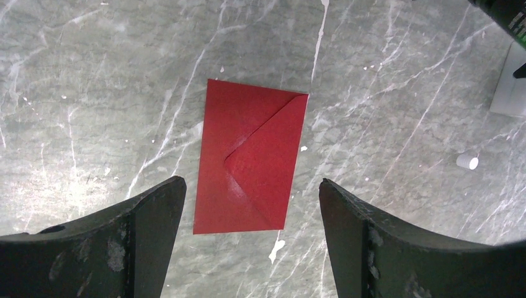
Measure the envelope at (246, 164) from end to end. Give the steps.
Actual size ~ 16.5 cm
Edges: (236, 231), (258, 86)
Size in pixels = sqrt((258 - 236)**2 + (231 - 86)**2) = 147 px
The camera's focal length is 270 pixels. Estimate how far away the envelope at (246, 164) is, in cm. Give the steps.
Distance from the camera = focal length * actual size / size in pixels = 270 * 16.5 / 147 = 30.3 cm
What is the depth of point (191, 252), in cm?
29.9
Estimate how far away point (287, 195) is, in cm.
32.2
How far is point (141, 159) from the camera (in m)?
0.26
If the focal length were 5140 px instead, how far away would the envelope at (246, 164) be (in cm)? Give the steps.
Distance from the camera = focal length * actual size / size in pixels = 5140 * 16.5 / 147 = 576.9 cm
